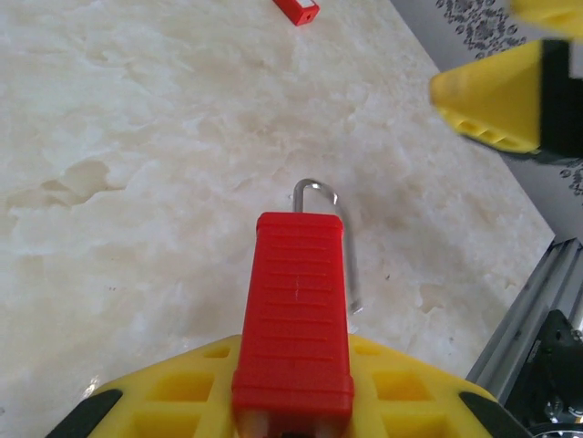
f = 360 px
closer to viewer the surface at (559, 15) vs the steel shackle seen at (316, 187): the surface at (559, 15)
point-to-point distance the red padlock seen at (294, 310)–the steel shackle seen at (316, 187): 264 mm
farther item, the surface at (38, 250) vs the red padlock seen at (294, 310): the surface at (38, 250)
direct distance the surface at (68, 267)–the surface at (559, 15): 247 mm
measured distance the surface at (128, 351) to the surface at (463, 23): 697 mm
